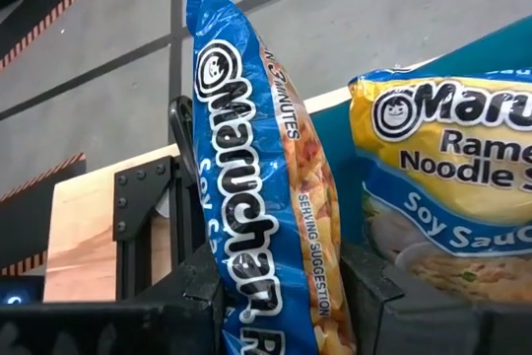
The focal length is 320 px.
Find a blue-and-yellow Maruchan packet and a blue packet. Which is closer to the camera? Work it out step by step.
Blue-and-yellow Maruchan packet: pixel (465, 177), depth ≈ 11.7 cm
Blue packet: pixel (263, 197), depth ≈ 6.9 cm
Compare the depths: 6.9 < 11.7
Closer: blue packet
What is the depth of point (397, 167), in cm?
13.6
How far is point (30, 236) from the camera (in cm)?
161.2
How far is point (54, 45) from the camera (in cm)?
201.6
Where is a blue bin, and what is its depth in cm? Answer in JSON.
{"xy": [529, 44], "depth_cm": 13.9}
